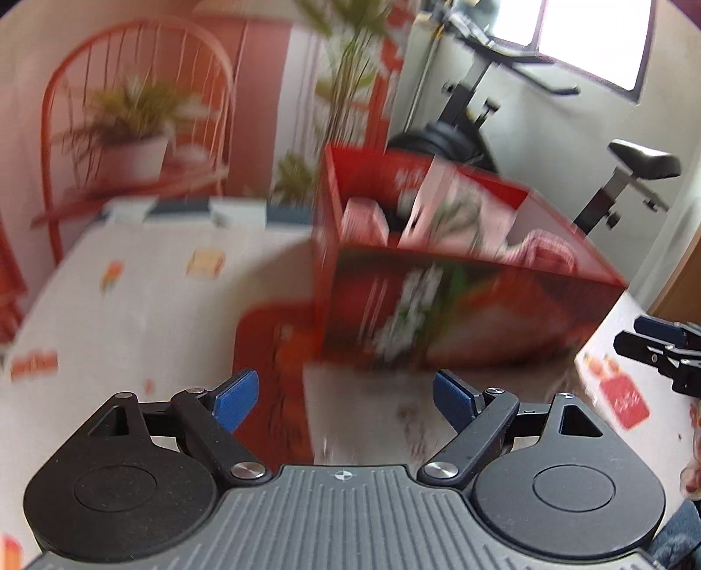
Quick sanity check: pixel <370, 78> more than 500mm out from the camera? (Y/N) Y.
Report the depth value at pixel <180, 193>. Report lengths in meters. 0.628m.
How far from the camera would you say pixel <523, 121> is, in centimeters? 100.6cm.
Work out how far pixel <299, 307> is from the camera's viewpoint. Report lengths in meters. 0.329m.
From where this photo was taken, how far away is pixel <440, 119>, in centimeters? 101.1cm.
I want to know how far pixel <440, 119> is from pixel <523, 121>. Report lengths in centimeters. 35.9cm.
